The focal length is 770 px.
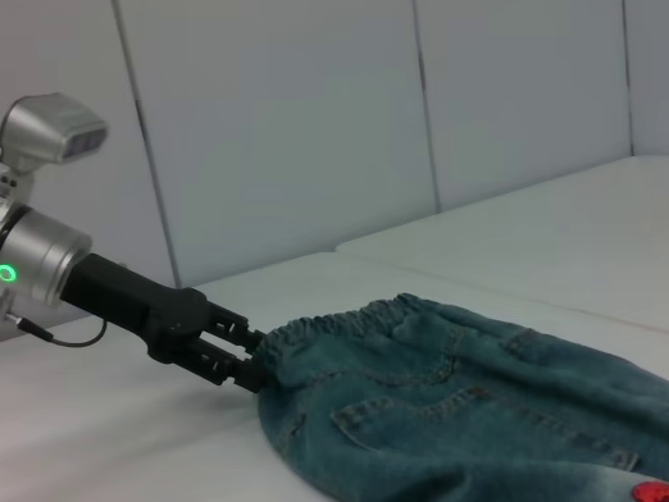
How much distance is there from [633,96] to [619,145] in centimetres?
7.8

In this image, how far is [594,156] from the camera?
114.6cm

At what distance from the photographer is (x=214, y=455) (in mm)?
479

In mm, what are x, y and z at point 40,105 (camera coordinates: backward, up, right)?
(-470, 88, -177)

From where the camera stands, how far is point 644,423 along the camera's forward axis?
40.8 centimetres

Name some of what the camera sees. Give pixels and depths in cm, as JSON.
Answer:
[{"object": "shorts", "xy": [465, 410], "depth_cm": 47.3}]

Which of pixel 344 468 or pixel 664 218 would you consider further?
pixel 664 218

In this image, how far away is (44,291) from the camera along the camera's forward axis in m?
0.484

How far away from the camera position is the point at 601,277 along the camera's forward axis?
27.62 inches

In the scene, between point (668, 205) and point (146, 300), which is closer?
point (146, 300)

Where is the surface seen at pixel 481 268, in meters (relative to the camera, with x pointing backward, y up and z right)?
(-0.786, -0.018, 0.149)

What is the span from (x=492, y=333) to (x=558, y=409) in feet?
0.259

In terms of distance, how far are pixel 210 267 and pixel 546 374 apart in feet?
1.681

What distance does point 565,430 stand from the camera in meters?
0.432

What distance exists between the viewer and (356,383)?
0.495 meters

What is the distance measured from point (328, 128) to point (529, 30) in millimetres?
325

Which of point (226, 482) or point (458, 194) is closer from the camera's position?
point (226, 482)

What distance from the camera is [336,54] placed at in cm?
91.4
